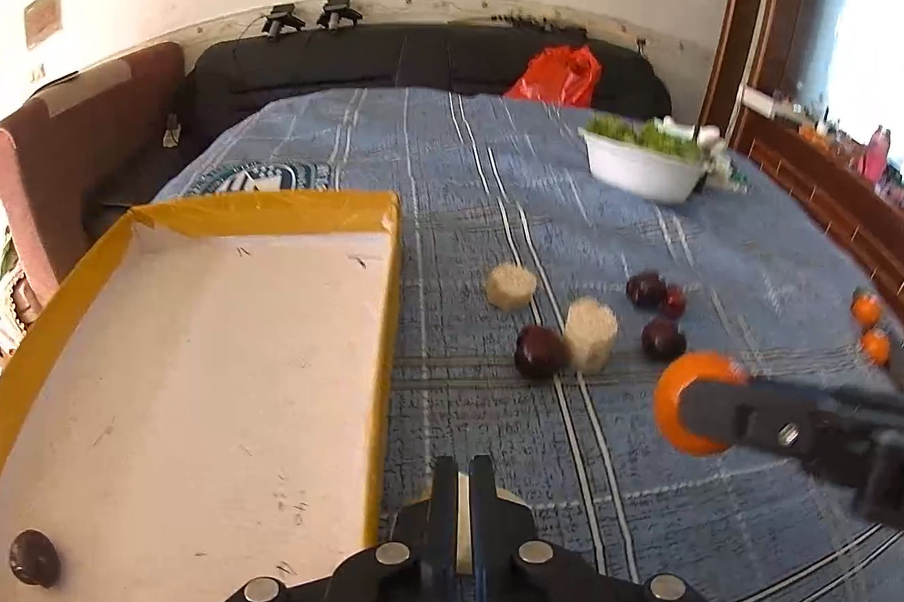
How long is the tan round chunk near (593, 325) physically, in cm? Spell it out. four centimetres
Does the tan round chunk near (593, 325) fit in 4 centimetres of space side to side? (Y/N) Y
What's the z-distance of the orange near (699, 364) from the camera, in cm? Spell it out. thirteen centimetres
